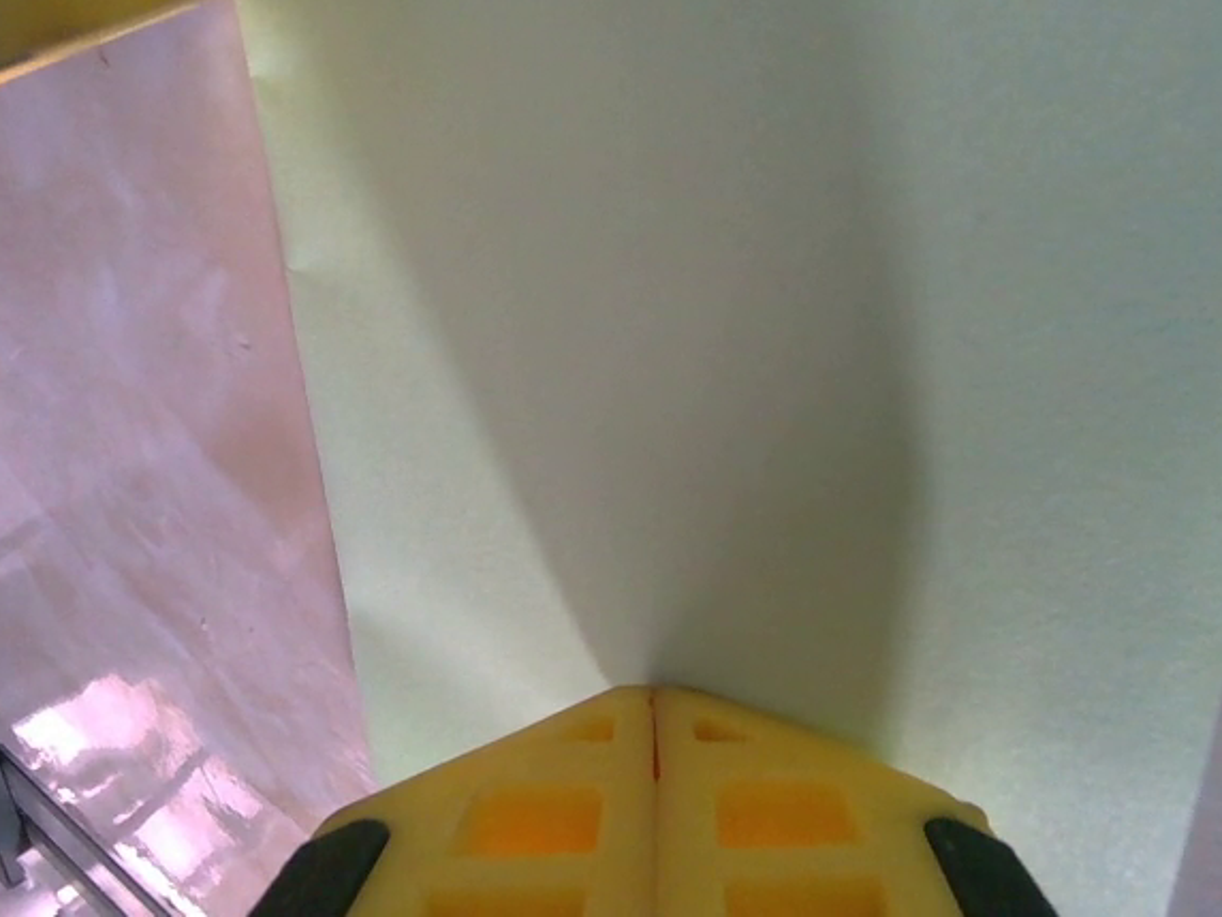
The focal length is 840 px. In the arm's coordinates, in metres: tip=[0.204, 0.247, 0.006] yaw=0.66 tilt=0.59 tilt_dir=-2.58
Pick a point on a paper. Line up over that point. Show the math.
Paper: at (806, 281)
Going straight down, the gripper lands at: (655, 728)
Error right in the image ≈ 0.014 m
Error up in the image ≈ 0.052 m
Image right, in the arm's axes = (cos(yaw), sin(yaw)) = (cos(0.66), sin(0.66)) = (0.790, 0.613)
Image up, in the arm's axes = (-sin(yaw), cos(yaw)) = (-0.613, 0.790)
Move = error right × image right + error up × image up = 0.014 × (0.790, 0.613) + 0.052 × (-0.613, 0.790) = (-0.021, 0.050) m
Goal = tip + move = (0.204, 0.247) + (-0.021, 0.050) = (0.183, 0.297) m
Distance to move = √((-0.021)² + 0.050²) = 0.054 m
Lined up to begin with (within 0.02 m)? 0.054 ≥ 0.02, so no
